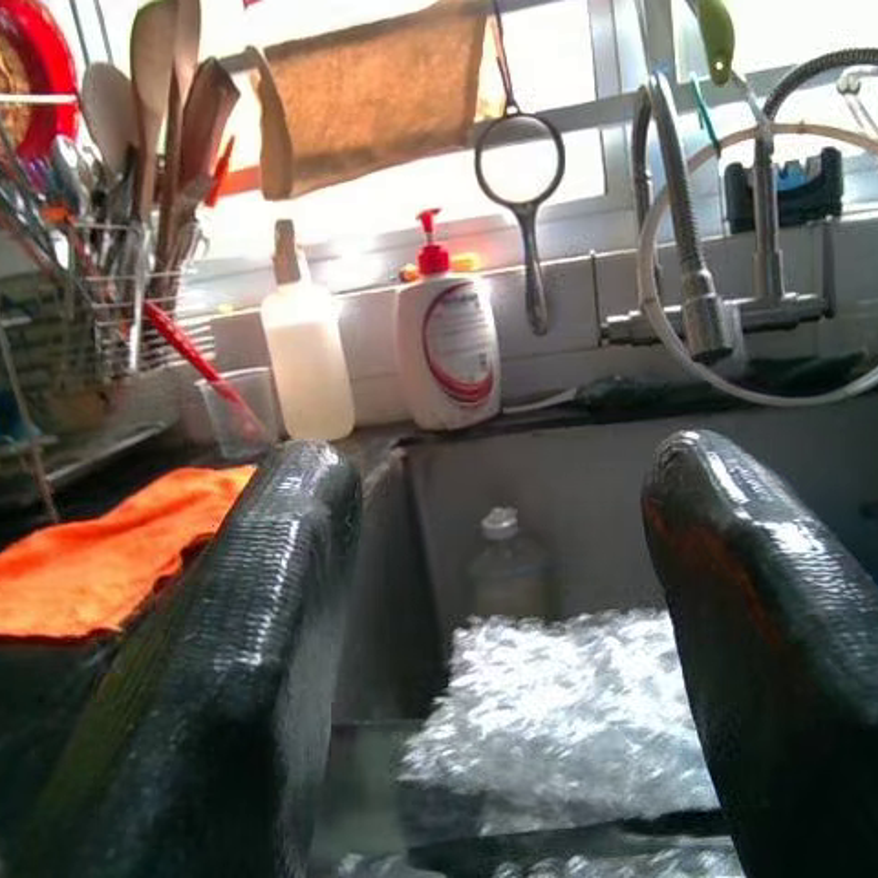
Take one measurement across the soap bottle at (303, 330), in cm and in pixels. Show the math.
True size ≈ 6.3 cm
Endpoints: (268, 336), (337, 325)
Size in pixels = √((337 - 268)² + (336 - 325)²) = 70 px
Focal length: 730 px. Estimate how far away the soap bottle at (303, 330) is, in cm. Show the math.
Distance = focal length · true size / size in pixels = 730 · 6.3 / 70 = 65.7 cm
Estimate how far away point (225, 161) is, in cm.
66.7
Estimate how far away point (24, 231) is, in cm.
54.0
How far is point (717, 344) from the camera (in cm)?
40.3
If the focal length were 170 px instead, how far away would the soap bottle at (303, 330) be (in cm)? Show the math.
Distance = focal length · true size / size in pixels = 170 · 6.3 / 70 = 15.3 cm
